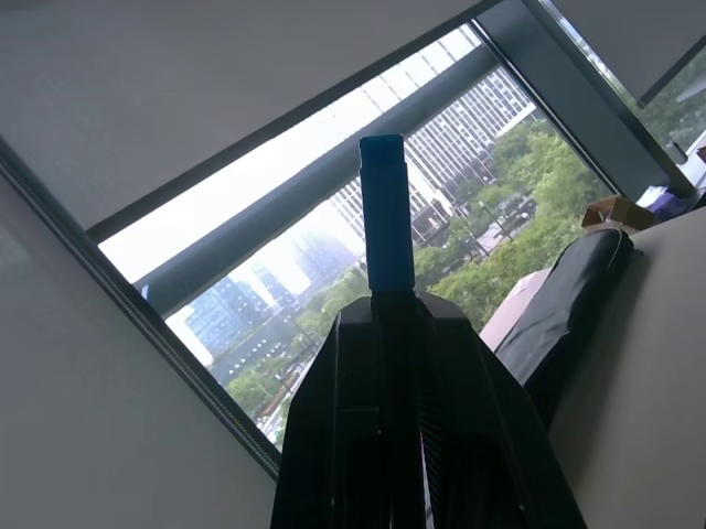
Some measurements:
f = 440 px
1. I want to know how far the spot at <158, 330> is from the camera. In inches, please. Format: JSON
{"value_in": 32.7}
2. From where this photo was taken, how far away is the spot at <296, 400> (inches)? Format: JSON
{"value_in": 2.7}
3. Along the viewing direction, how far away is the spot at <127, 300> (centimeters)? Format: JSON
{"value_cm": 81.2}
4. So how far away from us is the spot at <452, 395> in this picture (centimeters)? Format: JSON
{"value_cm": 6.5}
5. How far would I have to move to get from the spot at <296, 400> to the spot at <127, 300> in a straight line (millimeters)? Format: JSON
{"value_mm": 854}
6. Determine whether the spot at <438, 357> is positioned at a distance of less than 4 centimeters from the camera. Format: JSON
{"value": false}
